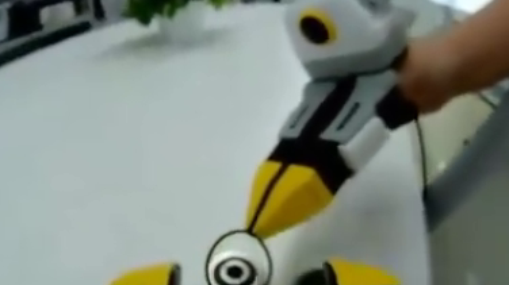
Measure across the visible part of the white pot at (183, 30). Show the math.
Actual span ≈ 13.8 cm
Opposite edges: (163, 36), (205, 16)
Span in pixels = sqrt((205 - 163)^2 + (36 - 16)^2) = 47 px
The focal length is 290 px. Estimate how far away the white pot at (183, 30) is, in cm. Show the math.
Distance from the camera = focal length * actual span / span in pixels = 290 * 13.8 / 47 = 85.1 cm
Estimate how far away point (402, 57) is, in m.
0.187
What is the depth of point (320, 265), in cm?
21.0
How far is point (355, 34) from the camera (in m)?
0.164
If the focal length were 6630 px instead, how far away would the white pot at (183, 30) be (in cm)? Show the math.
Distance from the camera = focal length * actual span / span in pixels = 6630 * 13.8 / 47 = 1946.7 cm
